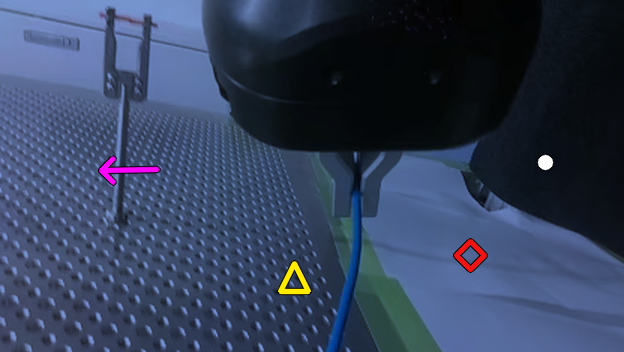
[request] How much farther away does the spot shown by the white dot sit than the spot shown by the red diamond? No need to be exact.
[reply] ~17 cm
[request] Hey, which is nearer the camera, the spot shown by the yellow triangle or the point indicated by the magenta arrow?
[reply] the spot shown by the yellow triangle
